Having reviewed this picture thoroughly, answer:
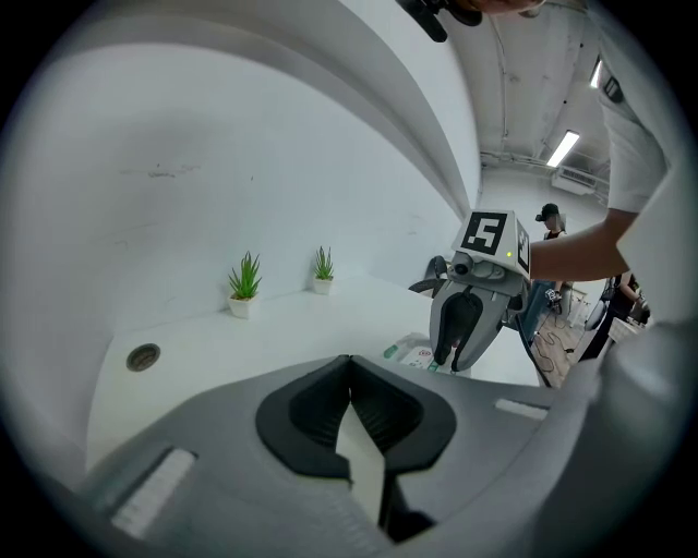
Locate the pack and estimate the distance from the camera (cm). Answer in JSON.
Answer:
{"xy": [414, 351], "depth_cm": 23.5}

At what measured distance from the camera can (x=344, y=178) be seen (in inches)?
18.22

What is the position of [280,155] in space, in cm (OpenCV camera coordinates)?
(-15.3, -27.7, 31.1)

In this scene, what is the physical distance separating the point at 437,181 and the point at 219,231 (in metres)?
1.406

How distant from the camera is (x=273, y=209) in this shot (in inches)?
13.59

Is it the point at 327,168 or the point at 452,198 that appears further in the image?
the point at 452,198

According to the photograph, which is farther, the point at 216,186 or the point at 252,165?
the point at 252,165

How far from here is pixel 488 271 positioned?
161 mm

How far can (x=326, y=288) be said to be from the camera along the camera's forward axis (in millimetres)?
465

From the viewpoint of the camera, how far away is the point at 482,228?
0.537ft

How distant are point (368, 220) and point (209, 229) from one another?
19.90 inches

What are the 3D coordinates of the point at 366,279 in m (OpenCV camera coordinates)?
(0.074, 0.012, 0.641)

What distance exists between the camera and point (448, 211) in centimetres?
157.6

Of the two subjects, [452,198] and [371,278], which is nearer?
[371,278]

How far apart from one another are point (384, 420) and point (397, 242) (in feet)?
2.786

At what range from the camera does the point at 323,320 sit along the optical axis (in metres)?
0.352

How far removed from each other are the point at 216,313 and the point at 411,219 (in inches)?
38.52

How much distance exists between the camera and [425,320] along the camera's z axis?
398mm
